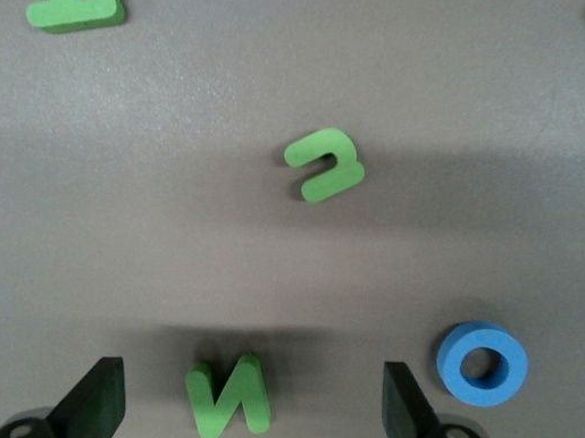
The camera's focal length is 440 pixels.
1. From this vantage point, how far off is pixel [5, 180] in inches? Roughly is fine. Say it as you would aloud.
seven inches
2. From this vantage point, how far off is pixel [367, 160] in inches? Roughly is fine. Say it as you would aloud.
seven inches
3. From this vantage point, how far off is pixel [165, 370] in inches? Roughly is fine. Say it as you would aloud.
seven inches
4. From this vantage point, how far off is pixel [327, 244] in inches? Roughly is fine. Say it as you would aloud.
seven inches
